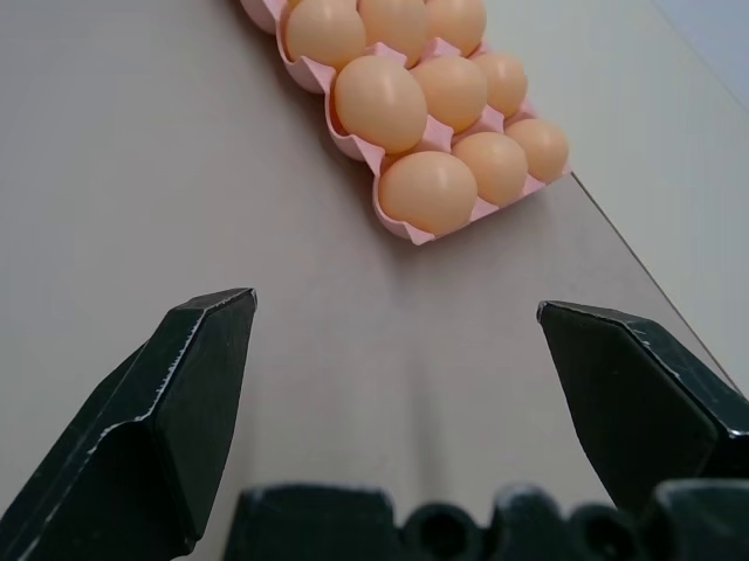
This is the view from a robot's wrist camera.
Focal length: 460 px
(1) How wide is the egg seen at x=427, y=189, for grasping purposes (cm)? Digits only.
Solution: 4.2
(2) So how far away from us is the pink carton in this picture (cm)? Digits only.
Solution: 20.9
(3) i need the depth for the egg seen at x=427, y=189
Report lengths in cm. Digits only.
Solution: 20.0
